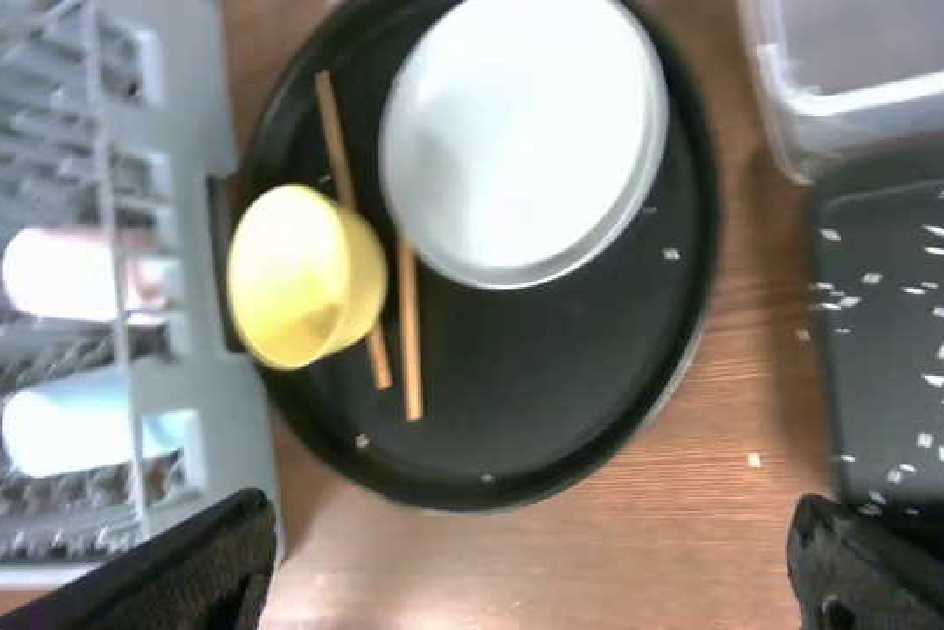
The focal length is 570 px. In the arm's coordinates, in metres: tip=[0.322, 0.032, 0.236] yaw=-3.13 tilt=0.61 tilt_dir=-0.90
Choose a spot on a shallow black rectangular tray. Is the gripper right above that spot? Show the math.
Shallow black rectangular tray: pixel (881, 352)
Where the gripper would land: (700, 392)
Gap right in the picture ≈ 0.088 m
Gap up in the picture ≈ 0.024 m
Picture right, in the arm's axes = (cos(yaw), sin(yaw)) = (cos(-3.13), sin(-3.13)) = (-1.000, -0.012)
Picture up, in the arm's axes = (-sin(yaw), cos(yaw)) = (0.012, -1.000)
Move = gap right × picture right + gap up × picture up = 0.088 × (-1.000, -0.012) + 0.024 × (0.012, -1.000) = (-0.088, -0.025) m
New position = tip + move = (0.322, 0.032) + (-0.088, -0.025) = (0.234, 0.007) m
Distance to move = √((-0.088)² + (-0.025)²) = 0.091 m
Lined up (within 0.02 m)? 0.091 ≥ 0.02, so no
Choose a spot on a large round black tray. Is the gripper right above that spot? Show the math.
Large round black tray: pixel (551, 419)
Where the gripper would land: (700, 392)
Gap right in the picture ≈ -0.089 m
Gap up in the picture ≈ -0.020 m
Picture right, in the arm's axes = (cos(yaw), sin(yaw)) = (cos(-3.13), sin(-3.13)) = (-1.000, -0.012)
Picture up, in the arm's axes = (-sin(yaw), cos(yaw)) = (0.012, -1.000)
Move = gap right × picture right + gap up × picture up = -0.089 × (-1.000, -0.012) + (-0.020) × (0.012, -1.000) = (0.089, 0.021) m
New position = tip + move = (0.322, 0.032) + (0.089, 0.021) = (0.411, 0.053) m
Distance to move = √(0.089² + 0.021²) = 0.091 m
Lined up (within 0.02 m)? 0.091 ≥ 0.02, so no
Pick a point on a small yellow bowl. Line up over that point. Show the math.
Small yellow bowl: pixel (305, 275)
Where the gripper would land: (700, 392)
Gap right in the picture ≈ -0.284 m
Gap up in the picture ≈ 0.075 m
Picture right, in the arm's axes = (cos(yaw), sin(yaw)) = (cos(-3.13), sin(-3.13)) = (-1.000, -0.012)
Picture up, in the arm's axes = (-sin(yaw), cos(yaw)) = (0.012, -1.000)
Move = gap right × picture right + gap up × picture up = -0.284 × (-1.000, -0.012) + 0.075 × (0.012, -1.000) = (0.285, -0.072) m
New position = tip + move = (0.322, 0.032) + (0.285, -0.072) = (0.607, -0.040) m
Distance to move = √(0.285² + (-0.072)²) = 0.294 m
Lined up to begin with (within 0.02 m)? 0.294 ≥ 0.02, so no
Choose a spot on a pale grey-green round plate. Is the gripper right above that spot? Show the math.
Pale grey-green round plate: pixel (520, 137)
Where the gripper would land: (700, 392)
Gap right in the picture ≈ -0.109 m
Gap up in the picture ≈ 0.157 m
Picture right, in the arm's axes = (cos(yaw), sin(yaw)) = (cos(-3.13), sin(-3.13)) = (-1.000, -0.012)
Picture up, in the arm's axes = (-sin(yaw), cos(yaw)) = (0.012, -1.000)
Move = gap right × picture right + gap up × picture up = -0.109 × (-1.000, -0.012) + 0.157 × (0.012, -1.000) = (0.111, -0.156) m
New position = tip + move = (0.322, 0.032) + (0.111, -0.156) = (0.433, -0.124) m
Distance to move = √(0.111² + (-0.156)²) = 0.191 m
Lined up (within 0.02 m)? 0.191 ≥ 0.02, so no
